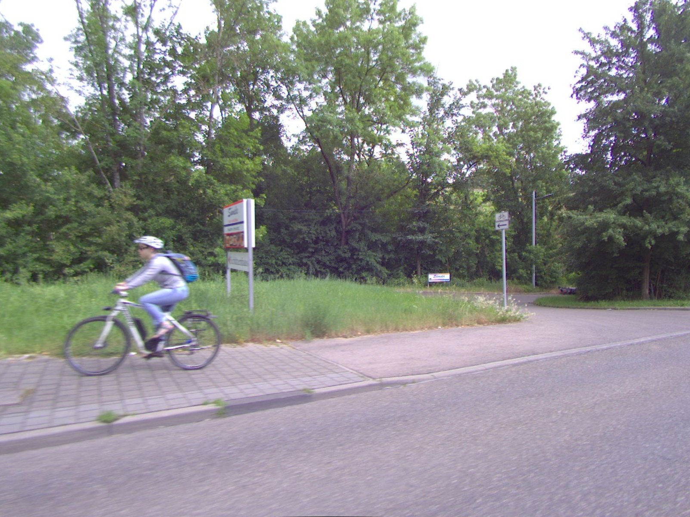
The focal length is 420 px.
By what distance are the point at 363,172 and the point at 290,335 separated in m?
28.0

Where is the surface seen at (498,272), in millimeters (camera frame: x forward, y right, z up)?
(42045, 15049, -1304)

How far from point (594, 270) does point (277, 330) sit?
61.4ft

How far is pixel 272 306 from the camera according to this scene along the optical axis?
9.49 meters

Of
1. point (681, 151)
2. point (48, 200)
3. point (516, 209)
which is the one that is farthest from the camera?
point (516, 209)

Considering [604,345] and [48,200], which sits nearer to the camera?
[604,345]

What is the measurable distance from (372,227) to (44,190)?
25920mm

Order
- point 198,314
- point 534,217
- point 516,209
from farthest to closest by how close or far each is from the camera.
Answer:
1. point 516,209
2. point 534,217
3. point 198,314

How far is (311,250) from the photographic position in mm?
36846

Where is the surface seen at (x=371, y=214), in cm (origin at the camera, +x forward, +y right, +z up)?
(3603, 217, 356)

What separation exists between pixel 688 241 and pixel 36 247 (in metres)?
28.7

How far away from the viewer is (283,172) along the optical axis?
121 ft

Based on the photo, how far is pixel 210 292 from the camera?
559cm

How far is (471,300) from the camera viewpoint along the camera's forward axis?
39.2 ft

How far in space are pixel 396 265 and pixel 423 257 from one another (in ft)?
8.53

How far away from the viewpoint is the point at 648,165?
683 inches

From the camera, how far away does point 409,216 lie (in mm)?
39849

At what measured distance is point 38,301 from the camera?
304 inches

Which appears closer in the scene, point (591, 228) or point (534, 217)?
point (591, 228)

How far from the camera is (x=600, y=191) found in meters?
18.5

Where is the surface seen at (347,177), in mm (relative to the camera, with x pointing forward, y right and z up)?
(36242, 191, 6643)

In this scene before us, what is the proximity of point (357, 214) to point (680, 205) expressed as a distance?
75.4 feet

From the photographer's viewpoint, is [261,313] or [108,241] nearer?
[261,313]
